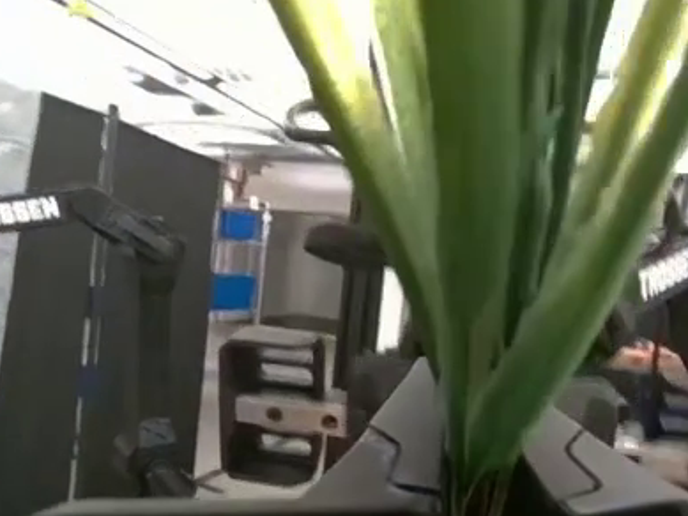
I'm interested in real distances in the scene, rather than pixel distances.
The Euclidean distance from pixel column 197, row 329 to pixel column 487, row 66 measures 306.7 centimetres.
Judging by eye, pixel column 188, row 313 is 294.1 centimetres from the camera.
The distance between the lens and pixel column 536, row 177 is 6.8 centimetres.
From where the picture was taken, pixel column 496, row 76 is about 6.4 centimetres away.
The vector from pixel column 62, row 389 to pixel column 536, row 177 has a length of 255.5 centimetres.
